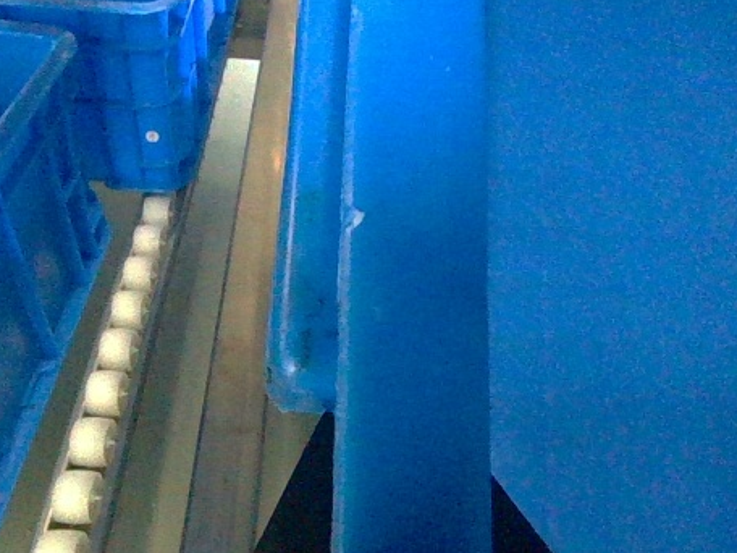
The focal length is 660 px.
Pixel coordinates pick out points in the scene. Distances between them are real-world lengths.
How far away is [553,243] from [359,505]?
207mm

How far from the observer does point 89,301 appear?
484 mm

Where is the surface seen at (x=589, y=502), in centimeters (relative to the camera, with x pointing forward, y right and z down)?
(22.3, 7.4, 7.6)

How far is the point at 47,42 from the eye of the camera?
1.332 feet

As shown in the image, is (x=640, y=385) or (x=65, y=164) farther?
(x=65, y=164)

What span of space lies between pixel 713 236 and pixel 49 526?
0.36 m

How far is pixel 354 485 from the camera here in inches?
2.43

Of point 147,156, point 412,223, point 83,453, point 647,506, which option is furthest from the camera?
point 147,156

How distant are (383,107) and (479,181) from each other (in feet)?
0.04

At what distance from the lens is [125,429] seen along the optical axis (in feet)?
1.35

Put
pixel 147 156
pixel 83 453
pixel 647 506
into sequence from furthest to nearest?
1. pixel 147 156
2. pixel 83 453
3. pixel 647 506

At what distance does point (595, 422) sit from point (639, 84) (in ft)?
0.43

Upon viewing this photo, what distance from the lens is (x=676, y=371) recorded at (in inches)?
9.51

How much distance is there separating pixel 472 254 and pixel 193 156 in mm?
541

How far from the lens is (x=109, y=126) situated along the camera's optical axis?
50.0 centimetres

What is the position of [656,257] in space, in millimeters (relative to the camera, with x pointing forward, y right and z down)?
(251, 107, -7)

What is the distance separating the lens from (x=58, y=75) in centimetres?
37.4

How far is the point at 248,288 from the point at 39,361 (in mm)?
139

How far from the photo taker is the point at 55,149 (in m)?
0.40

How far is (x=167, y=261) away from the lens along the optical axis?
52.0 cm

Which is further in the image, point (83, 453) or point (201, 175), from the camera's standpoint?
point (201, 175)

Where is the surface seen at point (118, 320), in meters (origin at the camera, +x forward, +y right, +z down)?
(0.466, -0.182, 0.032)

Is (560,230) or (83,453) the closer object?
(560,230)
